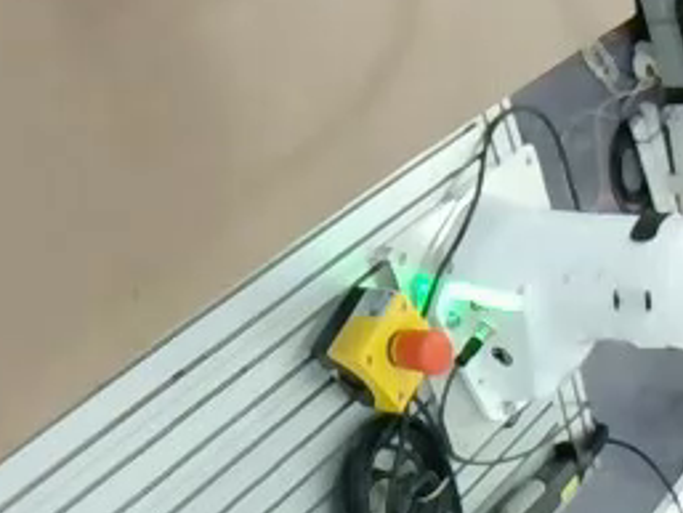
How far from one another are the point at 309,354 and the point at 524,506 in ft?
1.136

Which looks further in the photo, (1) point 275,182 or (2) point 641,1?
(2) point 641,1

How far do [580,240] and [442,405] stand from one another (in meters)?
0.199

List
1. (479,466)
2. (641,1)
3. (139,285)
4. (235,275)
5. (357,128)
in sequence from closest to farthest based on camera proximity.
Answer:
(139,285) < (235,275) < (357,128) < (479,466) < (641,1)

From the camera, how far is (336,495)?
2.726 ft

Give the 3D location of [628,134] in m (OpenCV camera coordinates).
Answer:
(0.804, -0.355, 2.628)

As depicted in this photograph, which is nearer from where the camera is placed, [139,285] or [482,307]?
[139,285]

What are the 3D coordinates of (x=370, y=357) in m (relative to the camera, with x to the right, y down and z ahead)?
(0.024, 0.081, 0.779)

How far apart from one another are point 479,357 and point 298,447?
0.210 metres

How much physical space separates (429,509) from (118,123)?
0.516 metres

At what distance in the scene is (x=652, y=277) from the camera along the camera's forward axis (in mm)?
754

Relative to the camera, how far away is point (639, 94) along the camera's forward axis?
104.54 inches

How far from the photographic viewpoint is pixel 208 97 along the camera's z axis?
554 millimetres

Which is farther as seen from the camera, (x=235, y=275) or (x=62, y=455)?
(x=62, y=455)

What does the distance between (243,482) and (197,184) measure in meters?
0.304

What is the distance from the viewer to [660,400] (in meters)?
2.934

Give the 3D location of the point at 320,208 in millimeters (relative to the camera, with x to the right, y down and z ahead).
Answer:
(-13, -31, 618)

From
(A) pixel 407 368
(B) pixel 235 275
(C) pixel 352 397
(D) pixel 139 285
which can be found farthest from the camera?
(C) pixel 352 397

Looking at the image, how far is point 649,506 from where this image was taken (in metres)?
1.290

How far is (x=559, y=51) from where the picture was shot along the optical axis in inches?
31.43

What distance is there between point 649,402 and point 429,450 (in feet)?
7.221

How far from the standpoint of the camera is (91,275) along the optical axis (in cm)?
50.5

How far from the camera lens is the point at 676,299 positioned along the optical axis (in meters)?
0.744
